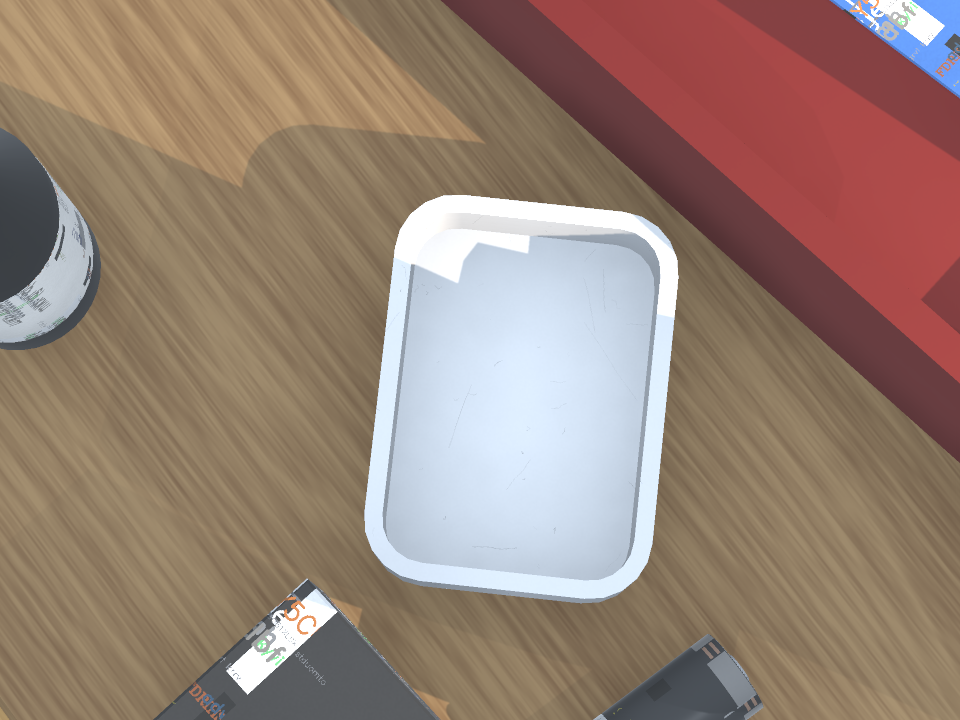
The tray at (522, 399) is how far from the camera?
709 millimeters
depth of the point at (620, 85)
652 millimeters
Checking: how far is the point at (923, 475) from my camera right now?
709 millimeters
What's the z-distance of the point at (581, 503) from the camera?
704 millimeters
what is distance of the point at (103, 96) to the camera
726 millimeters
